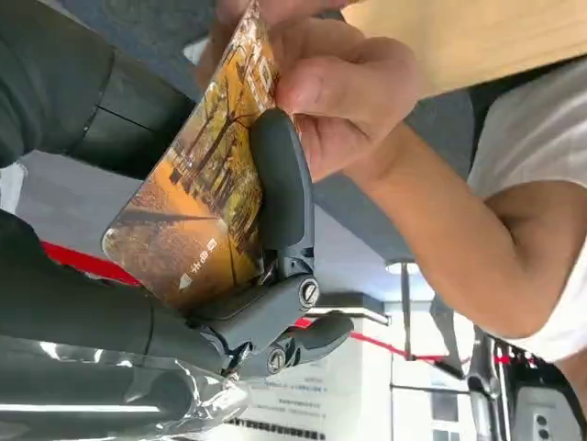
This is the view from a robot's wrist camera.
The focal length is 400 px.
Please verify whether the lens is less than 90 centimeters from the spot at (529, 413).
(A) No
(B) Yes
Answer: A
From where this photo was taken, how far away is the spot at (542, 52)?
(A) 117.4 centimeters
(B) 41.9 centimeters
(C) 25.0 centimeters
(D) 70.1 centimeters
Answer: B
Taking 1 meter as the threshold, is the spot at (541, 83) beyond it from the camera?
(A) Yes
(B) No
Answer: B
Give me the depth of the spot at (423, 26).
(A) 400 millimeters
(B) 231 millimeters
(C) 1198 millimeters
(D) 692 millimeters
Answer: A
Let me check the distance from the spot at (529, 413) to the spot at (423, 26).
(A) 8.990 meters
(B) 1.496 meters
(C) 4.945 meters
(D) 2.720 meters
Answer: B
